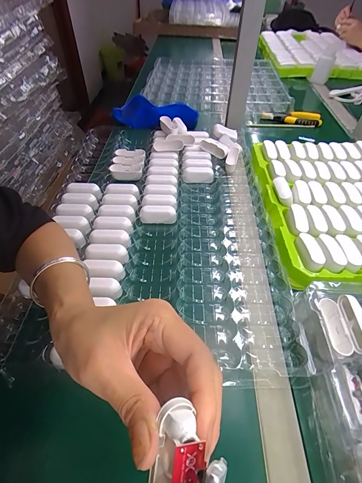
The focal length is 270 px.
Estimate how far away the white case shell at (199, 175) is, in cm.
55.7
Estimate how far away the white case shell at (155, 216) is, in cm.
48.0
